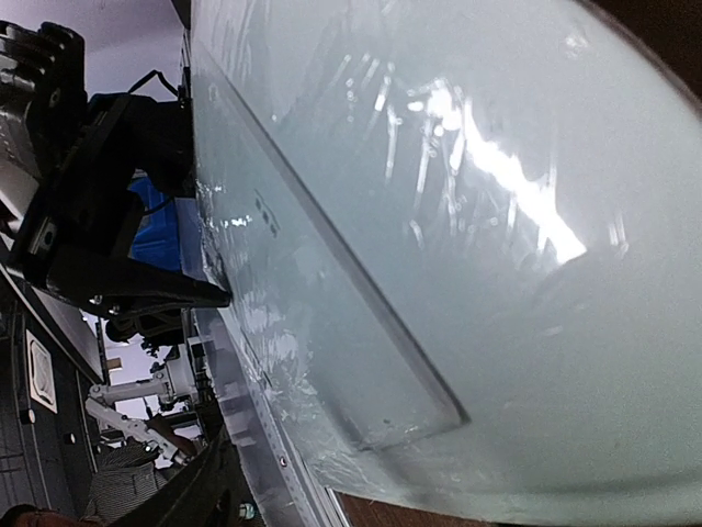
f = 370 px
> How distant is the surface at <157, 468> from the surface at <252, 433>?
around 77.1 cm
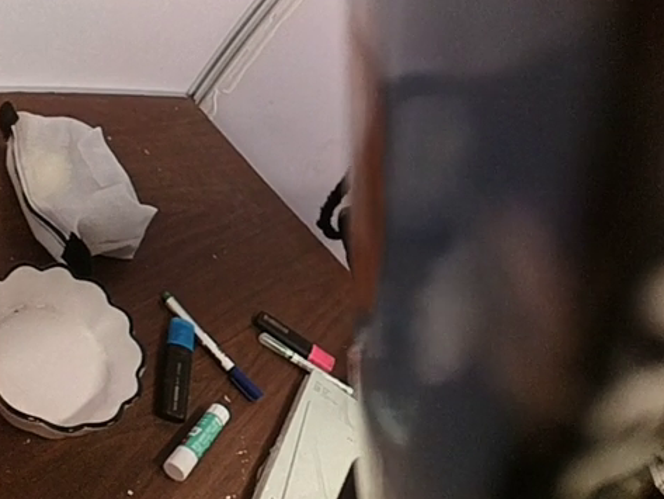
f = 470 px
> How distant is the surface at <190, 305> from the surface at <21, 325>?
around 19.3 cm
